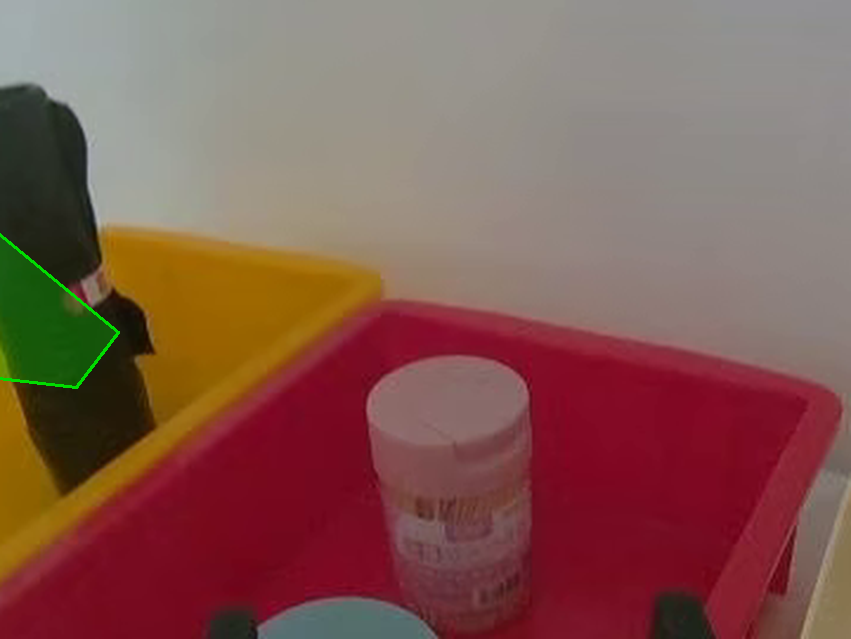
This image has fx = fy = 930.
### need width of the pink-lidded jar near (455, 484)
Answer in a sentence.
The real width of the pink-lidded jar near (455, 484) is roughly 45 millimetres.

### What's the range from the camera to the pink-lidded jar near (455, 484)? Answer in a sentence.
The estimated depth of the pink-lidded jar near (455, 484) from the camera is 267 millimetres.

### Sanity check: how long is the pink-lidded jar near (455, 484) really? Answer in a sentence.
At full length, the pink-lidded jar near (455, 484) measures close to 89 millimetres.

